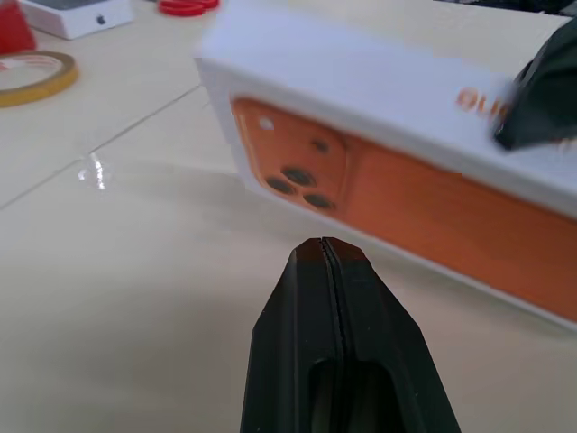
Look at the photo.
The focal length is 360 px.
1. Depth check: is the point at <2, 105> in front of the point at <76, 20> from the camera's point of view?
yes
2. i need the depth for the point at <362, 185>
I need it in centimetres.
13.2 cm
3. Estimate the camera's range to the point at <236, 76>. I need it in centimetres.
11.6 cm
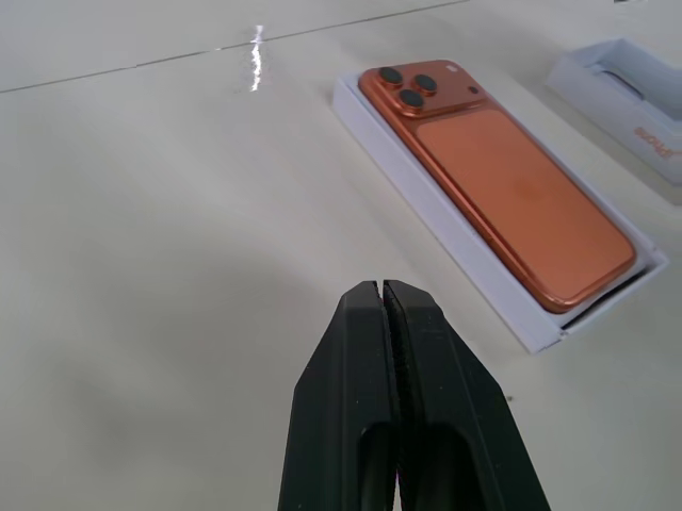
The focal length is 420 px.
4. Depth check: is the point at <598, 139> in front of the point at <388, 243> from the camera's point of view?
no
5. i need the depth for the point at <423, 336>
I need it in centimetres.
7.0 cm
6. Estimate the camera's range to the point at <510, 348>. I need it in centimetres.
18.8 cm
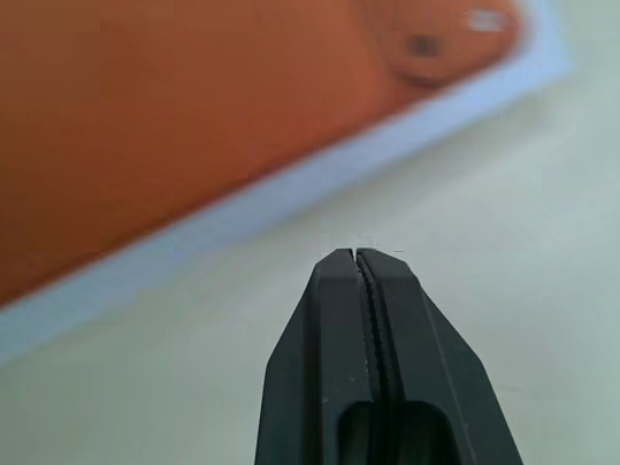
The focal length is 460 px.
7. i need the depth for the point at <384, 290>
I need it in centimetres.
7.5 cm
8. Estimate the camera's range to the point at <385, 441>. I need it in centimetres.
6.3 cm
